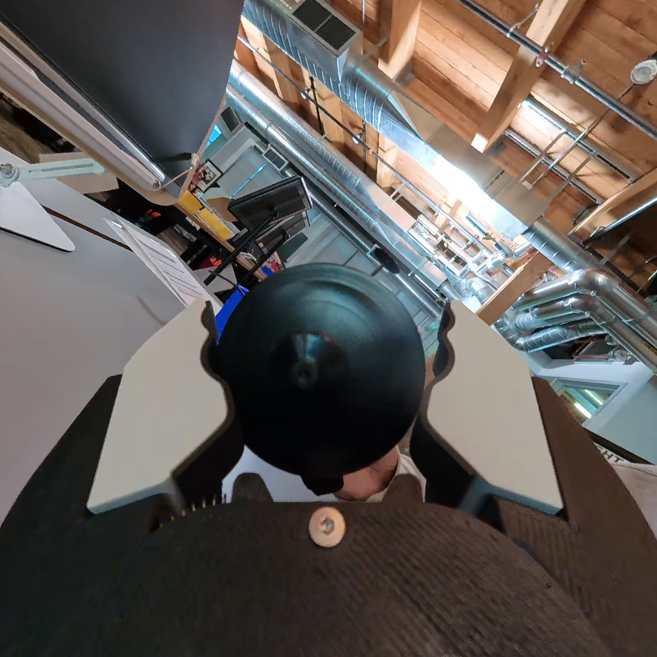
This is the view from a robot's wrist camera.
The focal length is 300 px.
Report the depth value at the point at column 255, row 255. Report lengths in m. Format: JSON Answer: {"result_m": 4.43}
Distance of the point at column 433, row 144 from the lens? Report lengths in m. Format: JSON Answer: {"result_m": 2.62}
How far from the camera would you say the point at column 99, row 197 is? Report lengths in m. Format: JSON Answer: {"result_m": 2.57}
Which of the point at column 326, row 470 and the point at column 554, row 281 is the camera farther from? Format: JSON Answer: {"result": "point at column 554, row 281"}
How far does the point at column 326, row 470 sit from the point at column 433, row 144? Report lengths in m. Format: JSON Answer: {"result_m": 3.16}
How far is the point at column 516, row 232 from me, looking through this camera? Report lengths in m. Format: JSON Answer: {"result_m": 2.62}
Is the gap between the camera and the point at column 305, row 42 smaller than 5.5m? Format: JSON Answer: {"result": true}
